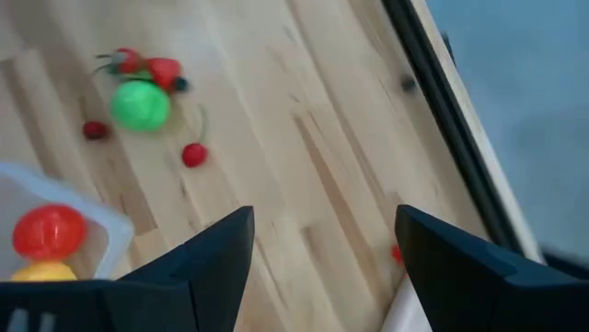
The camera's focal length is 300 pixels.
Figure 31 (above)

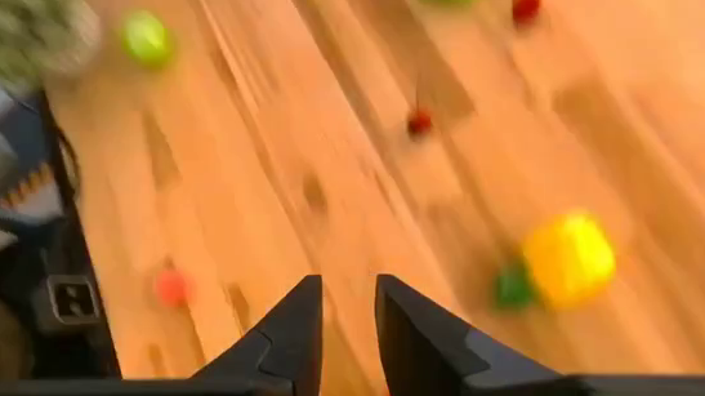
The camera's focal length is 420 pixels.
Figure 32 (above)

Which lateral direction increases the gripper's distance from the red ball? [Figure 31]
right

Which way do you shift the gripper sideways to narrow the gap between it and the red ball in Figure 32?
right

